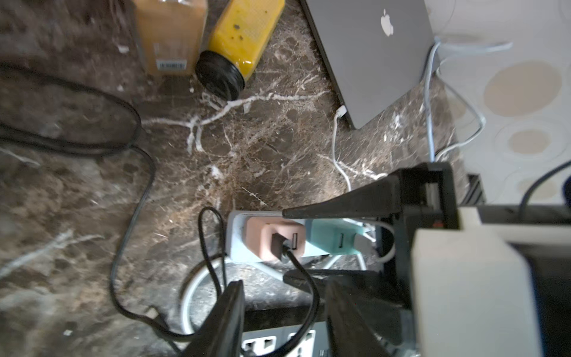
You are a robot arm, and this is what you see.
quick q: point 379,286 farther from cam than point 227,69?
no
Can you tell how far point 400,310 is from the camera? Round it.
approx. 0.11m
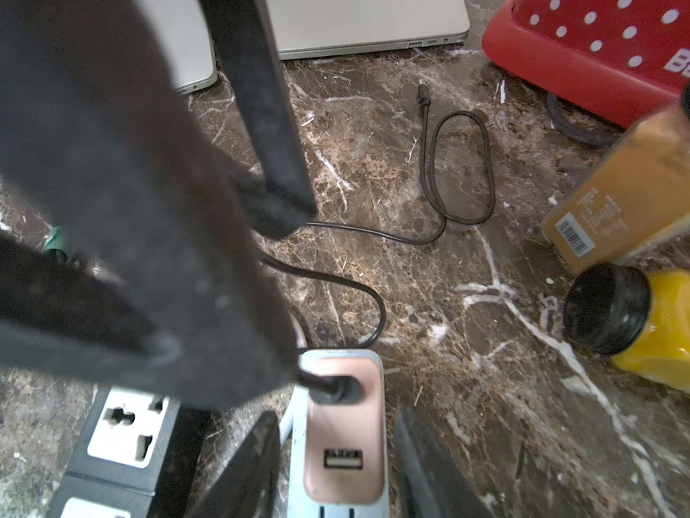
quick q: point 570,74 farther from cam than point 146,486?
yes
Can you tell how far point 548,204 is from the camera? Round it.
approx. 0.20m
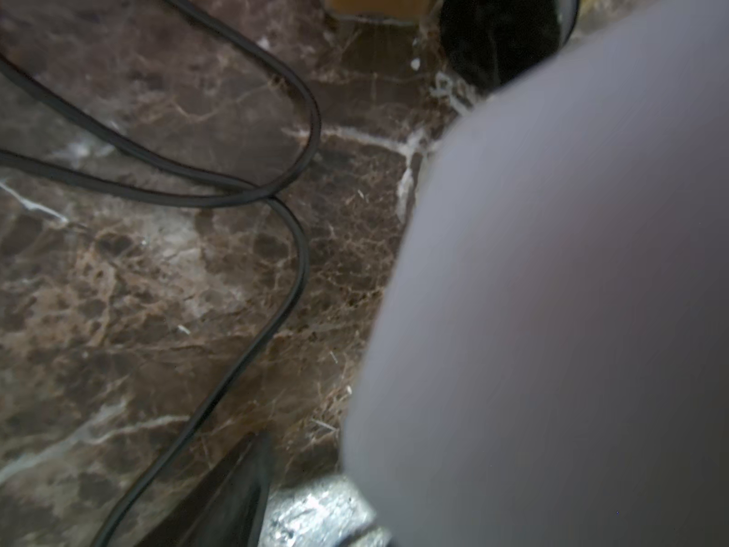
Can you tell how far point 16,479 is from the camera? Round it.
approx. 0.08m
